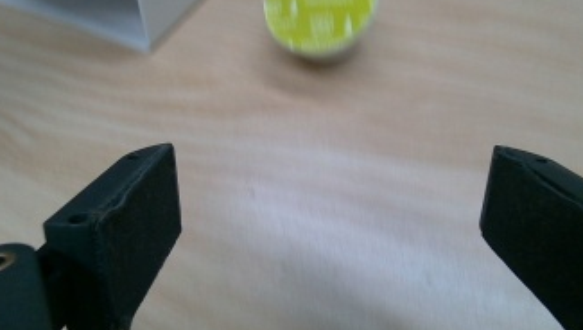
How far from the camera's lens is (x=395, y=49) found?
208 mm

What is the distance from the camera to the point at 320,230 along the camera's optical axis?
0.15m

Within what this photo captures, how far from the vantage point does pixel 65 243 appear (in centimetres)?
6.5

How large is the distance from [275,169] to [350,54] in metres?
0.08

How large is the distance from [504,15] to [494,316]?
17.3cm

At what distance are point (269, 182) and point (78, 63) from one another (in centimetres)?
13.0

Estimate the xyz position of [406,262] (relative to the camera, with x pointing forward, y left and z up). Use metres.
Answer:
(0.146, -0.043, -0.036)

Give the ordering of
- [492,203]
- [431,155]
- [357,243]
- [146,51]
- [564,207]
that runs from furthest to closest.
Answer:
[146,51]
[431,155]
[357,243]
[492,203]
[564,207]

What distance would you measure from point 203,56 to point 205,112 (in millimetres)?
40

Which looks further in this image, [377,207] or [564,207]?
[377,207]

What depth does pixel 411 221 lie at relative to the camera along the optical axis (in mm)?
154

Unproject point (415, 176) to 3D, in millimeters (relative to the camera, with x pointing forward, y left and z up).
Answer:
(165, -53, -5)

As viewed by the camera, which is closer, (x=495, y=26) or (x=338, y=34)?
(x=338, y=34)

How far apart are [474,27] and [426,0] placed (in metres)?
0.03

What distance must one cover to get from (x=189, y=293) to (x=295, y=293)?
3.8 centimetres

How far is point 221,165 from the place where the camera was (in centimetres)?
17.1

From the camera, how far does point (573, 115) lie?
0.18 meters

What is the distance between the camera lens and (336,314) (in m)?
0.14

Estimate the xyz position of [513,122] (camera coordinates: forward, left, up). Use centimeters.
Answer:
(17.9, -10.4, 2.0)

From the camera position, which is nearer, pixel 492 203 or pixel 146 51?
pixel 492 203

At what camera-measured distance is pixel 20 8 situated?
9.30 inches

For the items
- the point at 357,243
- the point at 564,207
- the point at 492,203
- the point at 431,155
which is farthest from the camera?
the point at 431,155

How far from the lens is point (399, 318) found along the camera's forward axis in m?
0.14
